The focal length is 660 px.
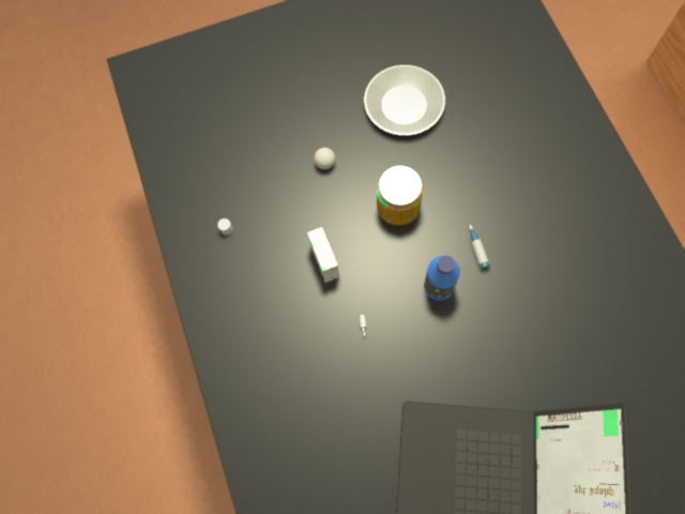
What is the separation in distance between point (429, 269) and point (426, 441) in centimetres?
30.1

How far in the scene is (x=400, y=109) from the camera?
1.387 meters

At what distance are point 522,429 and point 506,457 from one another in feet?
0.185

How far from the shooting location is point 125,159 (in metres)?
2.110

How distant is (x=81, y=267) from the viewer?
6.546 ft

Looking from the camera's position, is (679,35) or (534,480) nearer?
(534,480)

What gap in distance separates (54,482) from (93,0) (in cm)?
159.8

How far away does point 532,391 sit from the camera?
1190 mm

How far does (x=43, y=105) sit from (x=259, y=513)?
164.0 centimetres

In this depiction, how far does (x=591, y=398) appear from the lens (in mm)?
1181

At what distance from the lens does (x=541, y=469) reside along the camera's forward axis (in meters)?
1.118

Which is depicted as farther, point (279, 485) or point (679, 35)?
point (679, 35)

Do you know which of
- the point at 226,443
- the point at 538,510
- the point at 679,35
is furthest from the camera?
the point at 679,35

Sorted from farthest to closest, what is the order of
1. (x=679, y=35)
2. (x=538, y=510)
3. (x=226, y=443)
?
(x=679, y=35) → (x=226, y=443) → (x=538, y=510)

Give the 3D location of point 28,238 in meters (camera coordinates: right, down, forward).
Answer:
(-0.963, -0.057, 2.034)

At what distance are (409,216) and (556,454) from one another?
493 millimetres

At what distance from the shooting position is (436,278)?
1.162 meters

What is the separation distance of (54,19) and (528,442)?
2.093 meters

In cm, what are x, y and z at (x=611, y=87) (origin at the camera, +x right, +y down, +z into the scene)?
(85.9, -54.1, 211.8)

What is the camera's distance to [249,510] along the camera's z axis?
114.5 cm

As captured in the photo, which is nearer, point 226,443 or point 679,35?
point 226,443

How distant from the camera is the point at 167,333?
6.287ft

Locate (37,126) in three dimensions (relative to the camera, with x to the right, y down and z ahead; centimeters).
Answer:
(-99.2, -42.4, 216.3)
